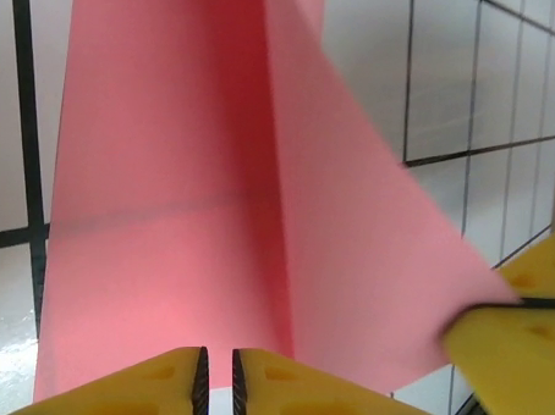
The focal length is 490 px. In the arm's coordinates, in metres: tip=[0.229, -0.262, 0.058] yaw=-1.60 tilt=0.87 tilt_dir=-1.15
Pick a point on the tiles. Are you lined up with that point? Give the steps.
Tiles: at (106, 306)
Where the gripper would land if lowered straight down: (86, 307)
Gap right in the image ~ 0.006 m
Gap up in the image ~ -0.002 m
Image right, in the arm's axes = (cos(yaw), sin(yaw)) = (cos(-1.60), sin(-1.60)) = (-0.029, -1.000)
Image up, in the arm's axes = (-sin(yaw), cos(yaw)) = (1.000, -0.029)
Move = gap right * image right + gap up * image up = 0.006 * (-0.029, -1.000) + (-0.002) * (1.000, -0.029) = (-0.002, -0.006) m
New position = tip + move = (0.229, -0.262) + (-0.002, -0.006) = (0.227, -0.268) m
Length of the move = sqrt((-0.002)**2 + (-0.006)**2) = 0.006 m
Lined up (within 0.02 m)? 0.006 < 0.02, so yes
